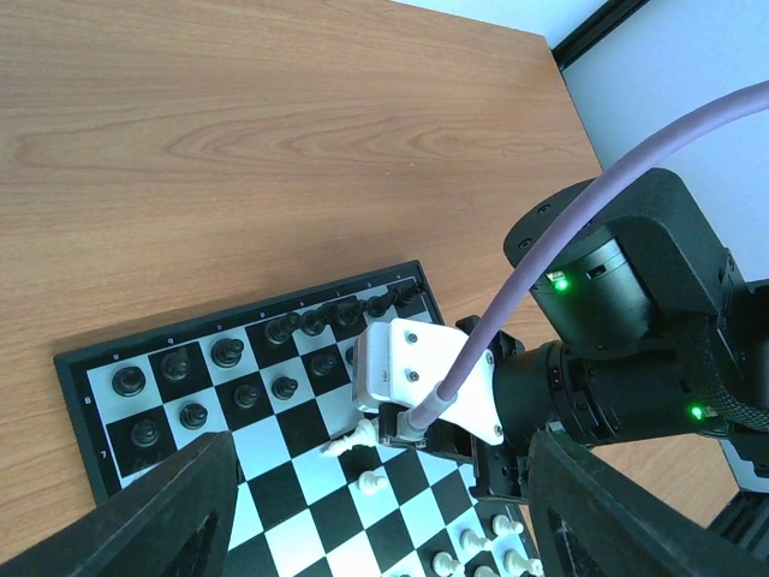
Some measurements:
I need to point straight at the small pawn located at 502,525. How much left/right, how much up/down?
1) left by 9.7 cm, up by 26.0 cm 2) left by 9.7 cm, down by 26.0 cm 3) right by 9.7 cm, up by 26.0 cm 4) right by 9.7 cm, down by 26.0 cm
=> 4
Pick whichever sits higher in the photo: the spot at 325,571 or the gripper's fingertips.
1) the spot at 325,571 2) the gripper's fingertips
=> 2
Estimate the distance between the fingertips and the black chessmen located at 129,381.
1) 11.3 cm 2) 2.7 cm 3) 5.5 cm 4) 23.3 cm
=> 4
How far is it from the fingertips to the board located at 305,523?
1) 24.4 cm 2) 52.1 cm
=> 1
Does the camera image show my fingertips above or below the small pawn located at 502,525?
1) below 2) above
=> 2
